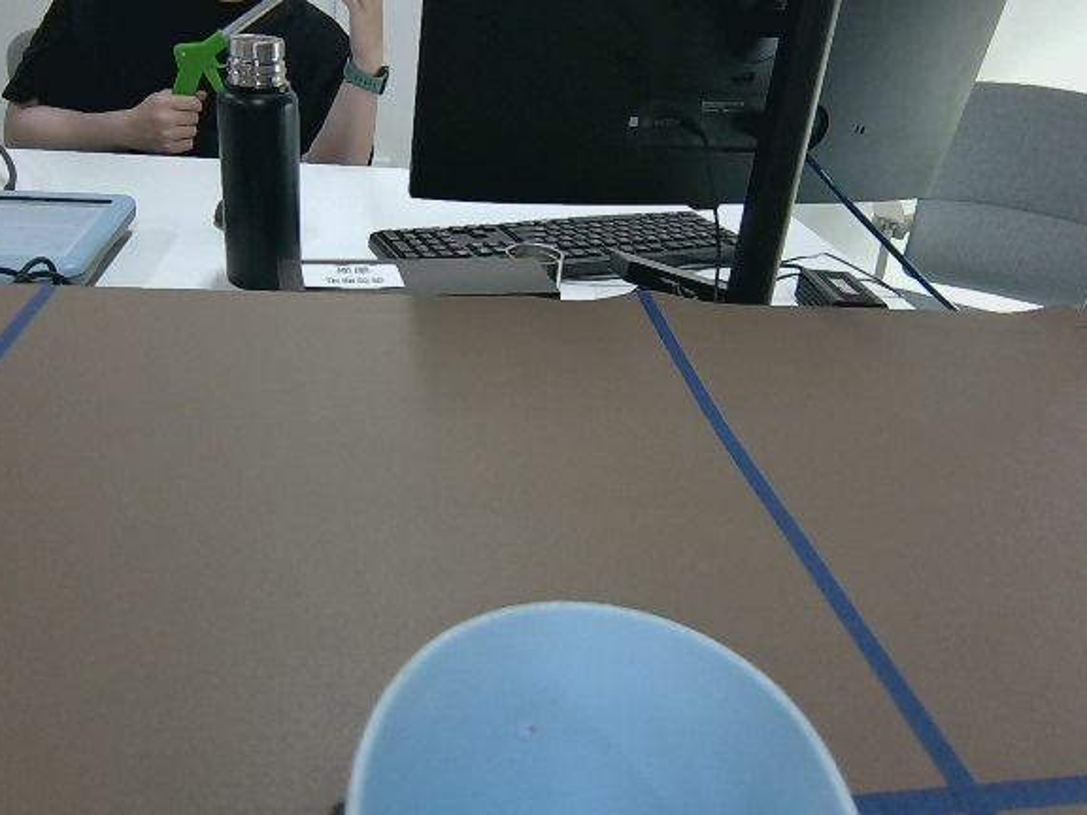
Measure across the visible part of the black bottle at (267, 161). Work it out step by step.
Real span ≈ 6.8 cm
Endpoints: (221, 163), (298, 160)
Span in pixels = sqrt((298 - 221)^2 + (163 - 160)^2) = 77 px
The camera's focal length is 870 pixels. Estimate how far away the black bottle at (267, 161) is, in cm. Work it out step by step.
Depth = focal length * real span / span in pixels = 870 * 6.8 / 77 = 76.8 cm
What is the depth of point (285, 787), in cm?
26.5
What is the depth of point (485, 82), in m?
0.655
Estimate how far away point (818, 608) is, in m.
0.359
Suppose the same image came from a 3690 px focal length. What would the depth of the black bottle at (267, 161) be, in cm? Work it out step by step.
Depth = focal length * real span / span in pixels = 3690 * 6.8 / 77 = 325.9 cm
